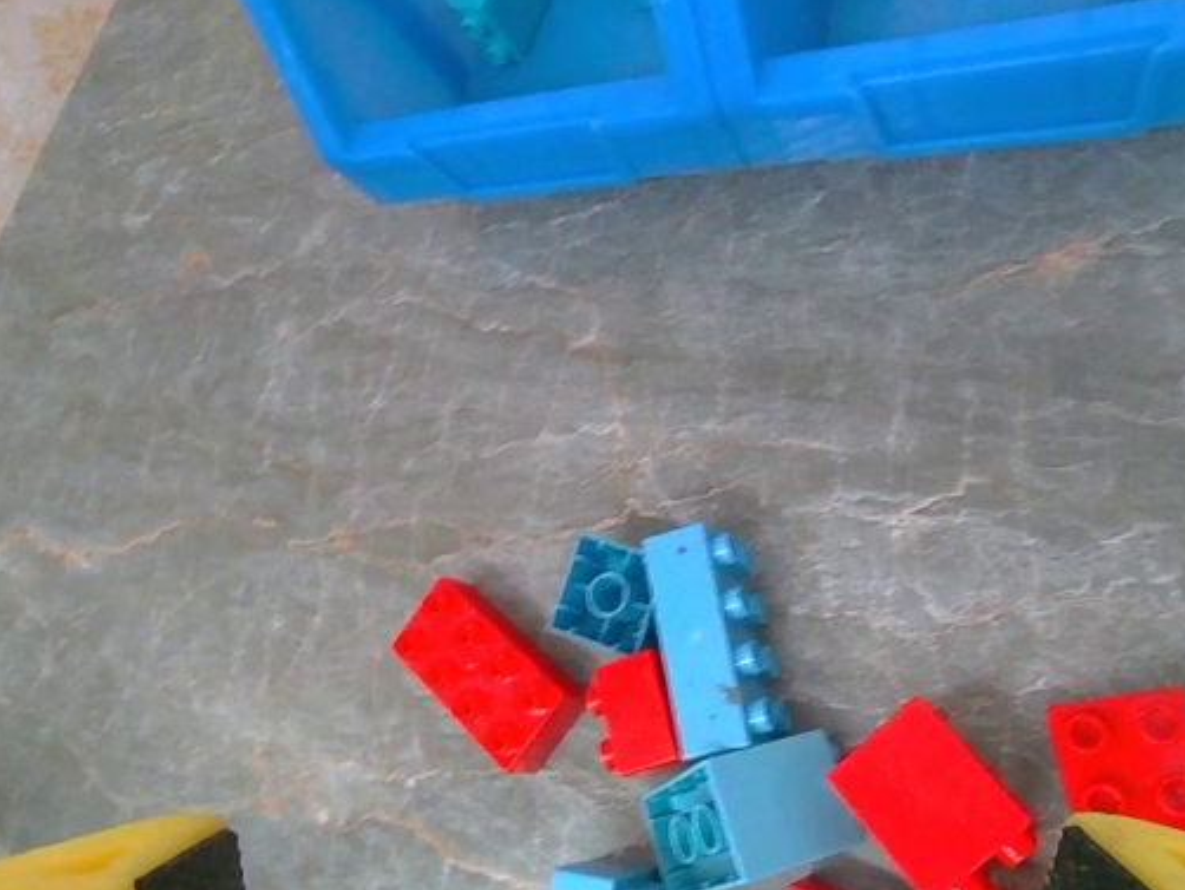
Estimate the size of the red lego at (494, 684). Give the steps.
Actual size ≈ 6.5 cm
Edges: (416, 610), (555, 742)
Size in pixels = sqrt((555 - 416)^2 + (742 - 610)^2) = 192 px
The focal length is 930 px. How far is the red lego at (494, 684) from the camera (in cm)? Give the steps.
Distance = focal length * actual size / size in pixels = 930 * 6.5 / 192 = 31.5 cm
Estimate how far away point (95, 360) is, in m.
0.45
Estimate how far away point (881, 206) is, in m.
0.30
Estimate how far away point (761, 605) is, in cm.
27.6
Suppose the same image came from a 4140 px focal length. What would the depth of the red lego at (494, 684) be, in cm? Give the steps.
Distance = focal length * actual size / size in pixels = 4140 * 6.5 / 192 = 140.2 cm
